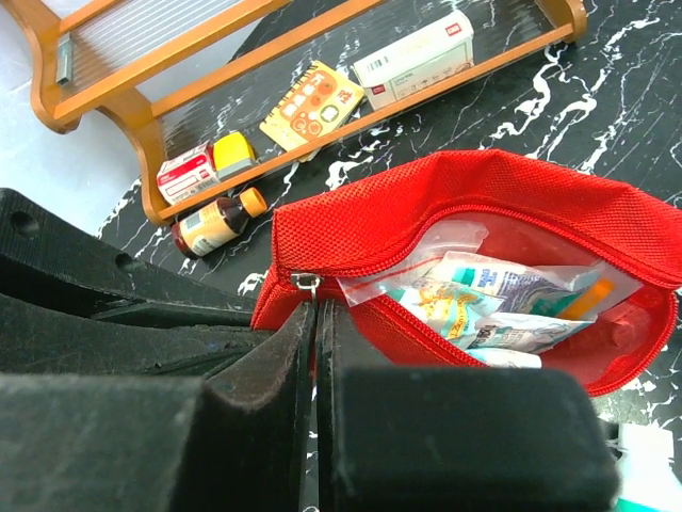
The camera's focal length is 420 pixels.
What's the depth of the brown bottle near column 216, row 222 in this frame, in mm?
430 mm
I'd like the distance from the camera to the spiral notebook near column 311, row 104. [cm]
47.2 cm
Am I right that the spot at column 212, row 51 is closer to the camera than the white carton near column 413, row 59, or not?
No
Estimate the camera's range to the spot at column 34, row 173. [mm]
496 mm
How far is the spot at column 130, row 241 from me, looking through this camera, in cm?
52.1 cm
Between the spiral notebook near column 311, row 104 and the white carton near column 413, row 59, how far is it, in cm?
12.8 cm
